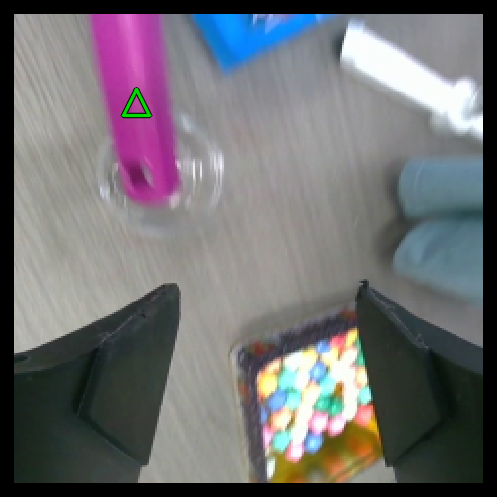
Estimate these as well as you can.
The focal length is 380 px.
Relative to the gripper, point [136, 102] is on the left.
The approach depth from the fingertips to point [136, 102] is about 5.5 cm.
